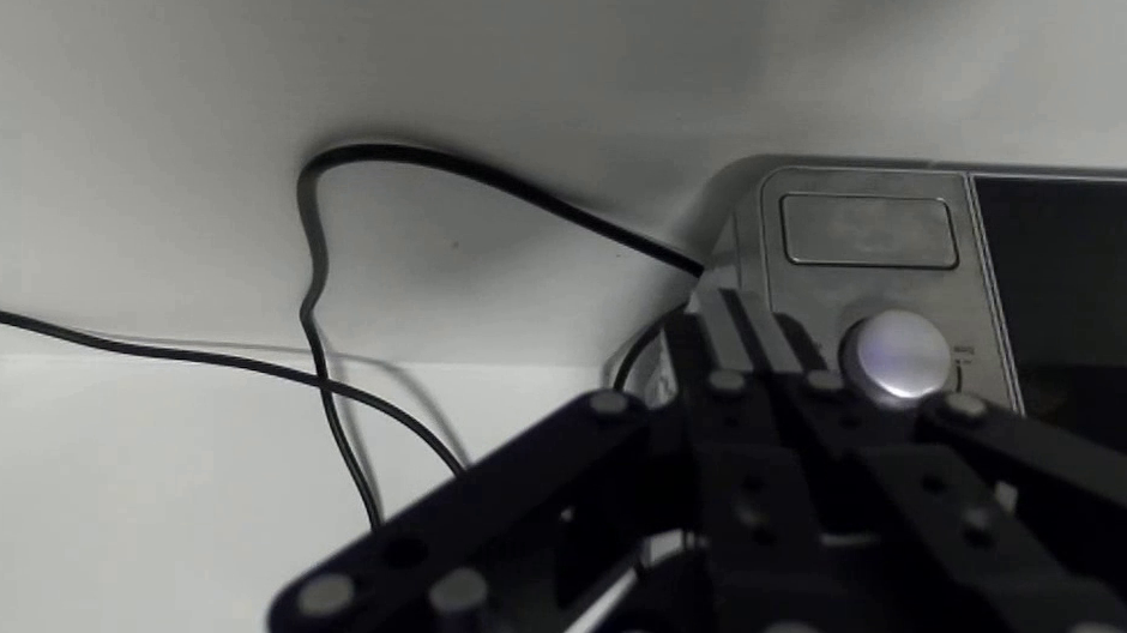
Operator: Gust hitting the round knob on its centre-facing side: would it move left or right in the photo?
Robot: Right
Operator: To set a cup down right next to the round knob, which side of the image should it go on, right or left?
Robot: Right
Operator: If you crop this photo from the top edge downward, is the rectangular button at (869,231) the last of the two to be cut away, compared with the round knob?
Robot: No
